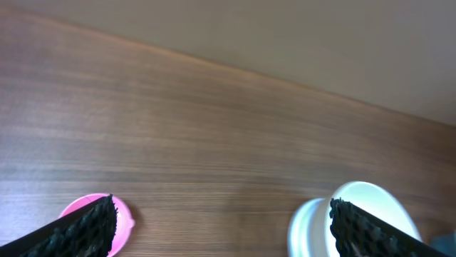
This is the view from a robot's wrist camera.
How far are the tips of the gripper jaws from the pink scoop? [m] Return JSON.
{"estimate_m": 0.233}
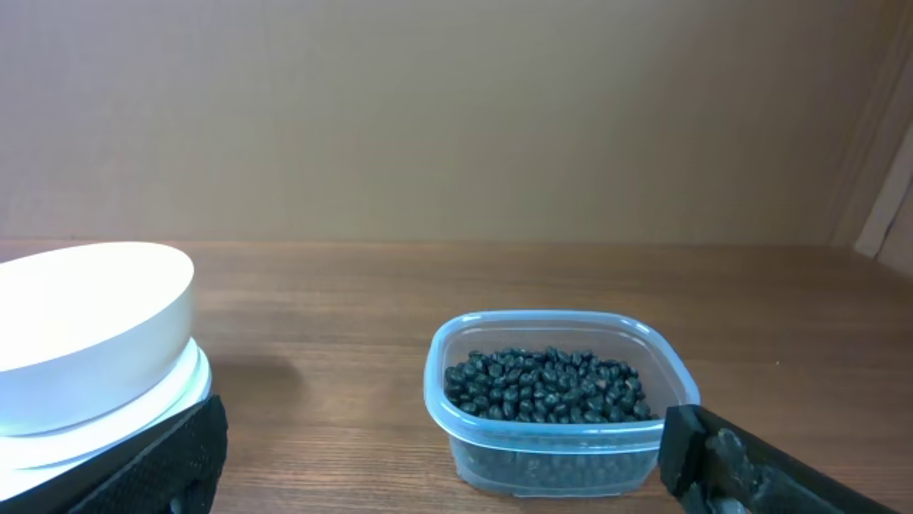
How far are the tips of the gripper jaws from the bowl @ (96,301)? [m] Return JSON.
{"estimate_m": 0.407}
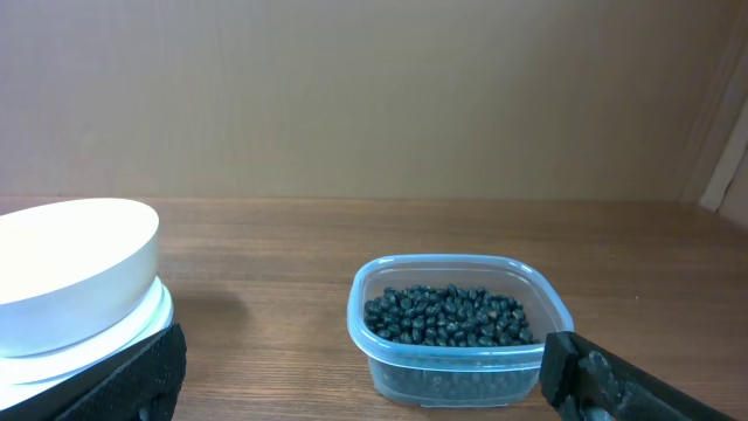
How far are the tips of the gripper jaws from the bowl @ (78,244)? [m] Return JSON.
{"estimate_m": 0.406}
